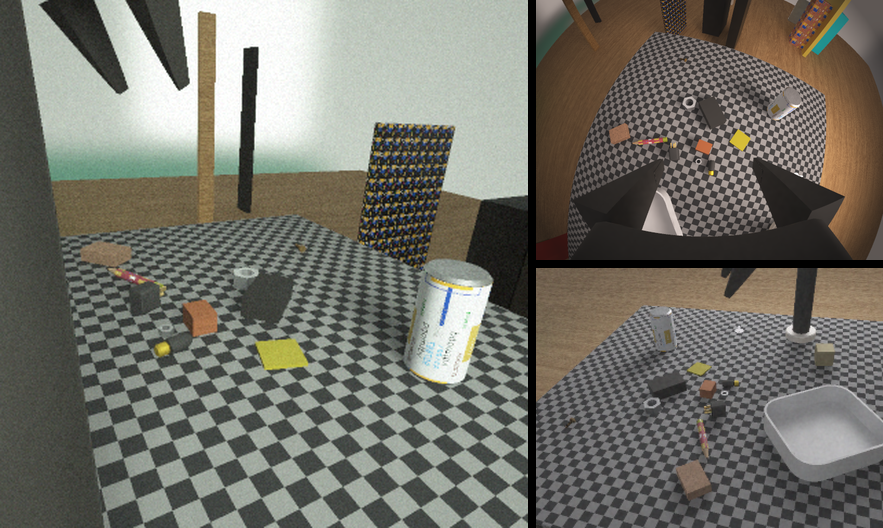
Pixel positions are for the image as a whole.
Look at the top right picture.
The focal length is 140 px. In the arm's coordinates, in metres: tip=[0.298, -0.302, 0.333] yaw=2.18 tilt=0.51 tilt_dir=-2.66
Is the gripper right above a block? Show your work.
Block: at (703, 146)
Going straight down, the gripper lands at: (701, 166)
Gap right in the picture ≈ 0.005 m
Gap up in the picture ≈ 0.055 m
Picture right, in the arm's axes = (cos(yaw), sin(yaw)) = (cos(2.18), sin(2.18)) = (-0.572, 0.820)
Picture up, in the arm's axes = (-sin(yaw), cos(yaw)) = (-0.820, -0.572)
Move = gap right × picture right + gap up × picture up = 0.005 × (-0.572, 0.820) + 0.055 × (-0.820, -0.572) = (-0.048, -0.027) m
Goal = tip + move = (0.298, -0.302) + (-0.048, -0.027) = (0.250, -0.329) m
Distance to move = √((-0.048)² + (-0.027)²) = 0.055 m
Lined up (within 0.02 m)? 0.055 ≥ 0.02, so no
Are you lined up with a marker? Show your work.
Marker: at (651, 141)
Going straight down, the gripper lands at: (701, 166)
Gap right in the picture ≈ -0.150 m
Gap up in the picture ≈ 0.072 m
Picture right, in the arm's axes = (cos(yaw), sin(yaw)) = (cos(2.18), sin(2.18)) = (-0.572, 0.820)
Picture up, in the arm's axes = (-sin(yaw), cos(yaw)) = (-0.820, -0.572)
Move = gap right × picture right + gap up × picture up = -0.150 × (-0.572, 0.820) + 0.072 × (-0.820, -0.572) = (0.027, -0.164) m
Goal = tip + move = (0.298, -0.302) + (0.027, -0.164) = (0.325, -0.466) m
Distance to move = √(0.027² + (-0.164)²) = 0.166 m
Lined up (within 0.02 m)? 0.166 ≥ 0.02, so no
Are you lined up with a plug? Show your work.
Plug: at (711, 167)
Going straight down, the gripper lands at: (701, 166)
Gap right in the picture ≈ 0.026 m
Gap up in the picture ≈ -0.002 m
Picture right, in the arm's axes = (cos(yaw), sin(yaw)) = (cos(2.18), sin(2.18)) = (-0.572, 0.820)
Picture up, in the arm's axes = (-sin(yaw), cos(yaw)) = (-0.820, -0.572)
Move = gap right × picture right + gap up × picture up = 0.026 × (-0.572, 0.820) + (-0.002) × (-0.820, -0.572) = (-0.013, 0.022) m
Goal = tip + move = (0.298, -0.302) + (-0.013, 0.022) = (0.285, -0.280) m
Distance to move = √((-0.013)² + 0.022²) = 0.026 m
Lined up (within 0.02 m)? 0.026 ≥ 0.02, so no
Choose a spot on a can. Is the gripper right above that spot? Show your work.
Can: at (784, 103)
Going straight down, the gripper lands at: (701, 166)
Gap right in the picture ≈ 0.231 m
Gap up in the picture ≈ 0.161 m
Picture right, in the arm's axes = (cos(yaw), sin(yaw)) = (cos(2.18), sin(2.18)) = (-0.572, 0.820)
Picture up, in the arm's axes = (-sin(yaw), cos(yaw)) = (-0.820, -0.572)
Move = gap right × picture right + gap up × picture up = 0.231 × (-0.572, 0.820) + 0.161 × (-0.820, -0.572) = (-0.264, 0.097) m
Goal = tip + move = (0.298, -0.302) + (-0.264, 0.097) = (0.034, -0.205) m
Distance to move = √((-0.264)² + 0.097²) = 0.281 m
Lined up (within 0.02 m)? 0.281 ≥ 0.02, so no
